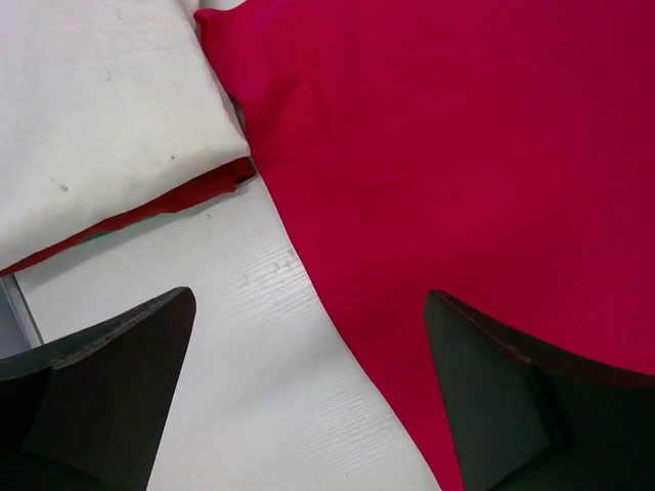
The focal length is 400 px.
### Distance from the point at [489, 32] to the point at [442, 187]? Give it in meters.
It's about 0.137 m.

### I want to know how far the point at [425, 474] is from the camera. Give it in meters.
Maybe 0.325 m.

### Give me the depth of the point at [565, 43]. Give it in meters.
The point at [565, 43] sits about 0.322 m away.

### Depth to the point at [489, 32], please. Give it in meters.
Depth: 0.330 m.

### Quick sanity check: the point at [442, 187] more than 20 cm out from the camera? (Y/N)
Y

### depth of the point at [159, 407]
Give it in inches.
Looks like 4.8 in.

